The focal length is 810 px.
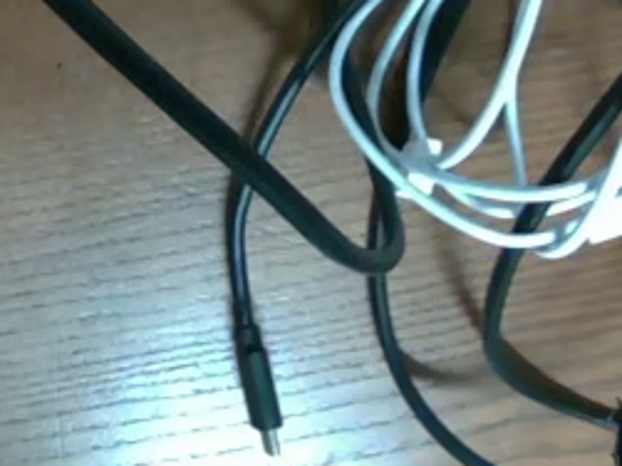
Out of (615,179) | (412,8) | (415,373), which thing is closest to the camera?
(615,179)

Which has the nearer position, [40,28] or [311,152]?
[40,28]

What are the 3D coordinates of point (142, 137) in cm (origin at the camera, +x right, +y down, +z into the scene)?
(-4.3, -2.4, 20.1)

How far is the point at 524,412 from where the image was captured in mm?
243

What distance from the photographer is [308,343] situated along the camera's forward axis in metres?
0.223

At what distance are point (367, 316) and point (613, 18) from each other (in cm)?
10.6

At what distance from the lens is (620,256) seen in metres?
0.240

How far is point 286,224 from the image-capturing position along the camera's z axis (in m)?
0.215

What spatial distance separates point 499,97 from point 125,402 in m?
0.122

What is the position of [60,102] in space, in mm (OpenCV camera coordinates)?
(-63, -32, 195)

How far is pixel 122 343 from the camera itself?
0.211 metres

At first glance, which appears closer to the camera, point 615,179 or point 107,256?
point 615,179

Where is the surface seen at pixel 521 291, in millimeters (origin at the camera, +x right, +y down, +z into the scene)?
(58, 16, 235)

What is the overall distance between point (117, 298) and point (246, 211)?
4.0cm

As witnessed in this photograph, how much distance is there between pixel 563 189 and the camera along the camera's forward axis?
0.570 ft

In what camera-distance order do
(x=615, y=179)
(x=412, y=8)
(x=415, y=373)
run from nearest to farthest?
1. (x=615, y=179)
2. (x=412, y=8)
3. (x=415, y=373)

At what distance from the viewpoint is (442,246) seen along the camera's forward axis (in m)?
0.227

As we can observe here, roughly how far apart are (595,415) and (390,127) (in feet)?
0.347

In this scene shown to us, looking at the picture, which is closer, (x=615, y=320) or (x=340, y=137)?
(x=340, y=137)

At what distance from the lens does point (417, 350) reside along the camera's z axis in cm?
23.1

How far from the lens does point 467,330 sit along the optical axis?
0.767ft

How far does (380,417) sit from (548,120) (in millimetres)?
95
